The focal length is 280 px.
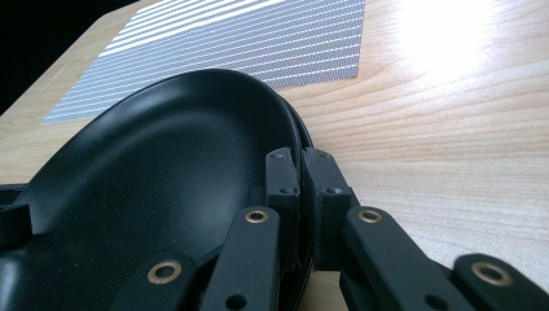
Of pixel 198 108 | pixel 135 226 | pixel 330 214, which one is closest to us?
pixel 330 214

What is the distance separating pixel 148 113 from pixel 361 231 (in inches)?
7.82

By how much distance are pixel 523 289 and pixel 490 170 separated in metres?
0.103

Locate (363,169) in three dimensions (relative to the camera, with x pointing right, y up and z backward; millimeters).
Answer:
(51, -8, -160)

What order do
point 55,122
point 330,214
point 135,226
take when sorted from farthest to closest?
point 55,122 → point 135,226 → point 330,214

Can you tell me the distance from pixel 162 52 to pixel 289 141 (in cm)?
32.8

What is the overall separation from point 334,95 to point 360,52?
4.6 cm

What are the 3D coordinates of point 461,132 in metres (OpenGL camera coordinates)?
(0.100, 0.012, -0.149)

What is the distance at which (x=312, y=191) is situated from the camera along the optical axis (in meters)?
0.081

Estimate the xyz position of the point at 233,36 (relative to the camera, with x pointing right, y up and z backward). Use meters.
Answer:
(-0.046, 0.136, -0.323)

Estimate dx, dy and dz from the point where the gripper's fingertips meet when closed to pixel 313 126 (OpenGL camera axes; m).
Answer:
(0.019, 0.026, -0.082)

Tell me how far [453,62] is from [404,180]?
91mm

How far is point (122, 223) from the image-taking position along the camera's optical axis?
178 millimetres

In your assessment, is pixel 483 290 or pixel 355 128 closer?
pixel 483 290

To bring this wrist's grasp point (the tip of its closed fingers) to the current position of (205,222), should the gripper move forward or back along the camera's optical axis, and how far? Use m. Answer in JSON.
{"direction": "forward", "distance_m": 0.046}

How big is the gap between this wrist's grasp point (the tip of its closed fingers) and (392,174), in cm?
6.8

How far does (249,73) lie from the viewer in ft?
0.868

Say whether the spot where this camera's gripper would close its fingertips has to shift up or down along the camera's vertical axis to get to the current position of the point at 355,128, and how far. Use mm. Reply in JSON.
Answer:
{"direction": "up", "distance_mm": 23}

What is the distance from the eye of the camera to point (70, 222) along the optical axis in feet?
0.630

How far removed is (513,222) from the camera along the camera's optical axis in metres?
0.118

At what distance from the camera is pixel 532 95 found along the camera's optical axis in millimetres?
146

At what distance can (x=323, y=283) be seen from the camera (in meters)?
0.133

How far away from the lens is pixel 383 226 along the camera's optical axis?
6.6cm

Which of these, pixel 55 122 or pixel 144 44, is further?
pixel 144 44

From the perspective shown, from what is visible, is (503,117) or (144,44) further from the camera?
(144,44)

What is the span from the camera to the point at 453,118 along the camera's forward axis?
156mm
